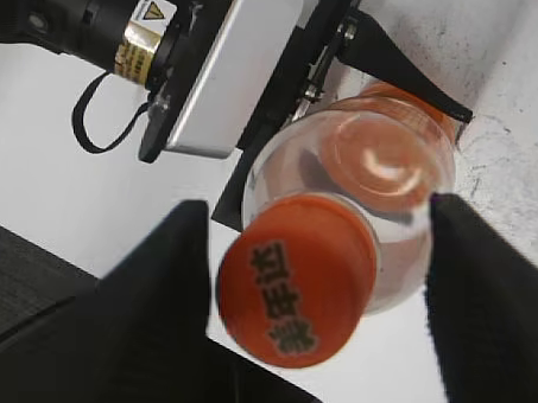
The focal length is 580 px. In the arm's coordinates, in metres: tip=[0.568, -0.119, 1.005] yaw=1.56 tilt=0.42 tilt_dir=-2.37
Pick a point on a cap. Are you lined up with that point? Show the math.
Cap: pixel (296, 276)
Where the gripper would land: (319, 245)
Error right in the image ≈ 0.003 m
Error up in the image ≈ 0.003 m
Image right, in the arm's axes = (cos(yaw), sin(yaw)) = (cos(1.56), sin(1.56)) = (0.011, 1.000)
Image up, in the arm's axes = (-sin(yaw), cos(yaw)) = (-1.000, 0.011)
Move = error right × image right + error up × image up = 0.003 × (0.011, 1.000) + 0.003 × (-1.000, 0.011) = (-0.003, 0.003) m
Goal = tip + move = (0.568, -0.119) + (-0.003, 0.003) = (0.565, -0.116) m
Distance to move = √((-0.003)² + 0.003²) = 0.004 m
Lined up (within 0.02 m)? 0.004 < 0.02, so yes
